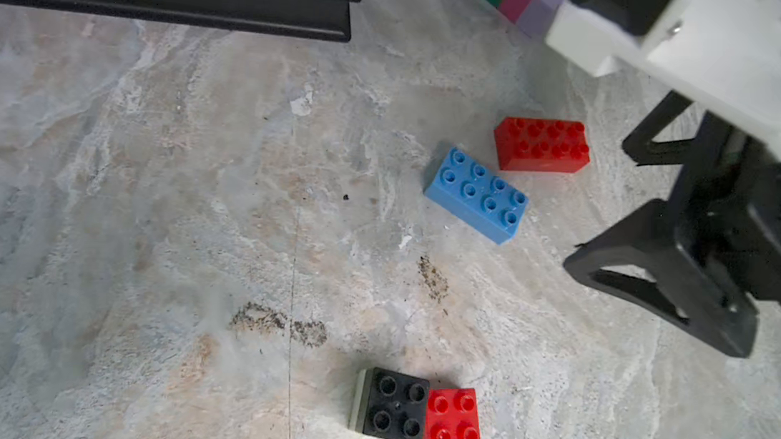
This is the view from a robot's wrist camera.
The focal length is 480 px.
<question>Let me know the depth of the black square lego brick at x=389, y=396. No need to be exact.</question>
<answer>I'd estimate 25 centimetres.</answer>
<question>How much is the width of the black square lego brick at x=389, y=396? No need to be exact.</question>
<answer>I'd estimate 4 centimetres.</answer>
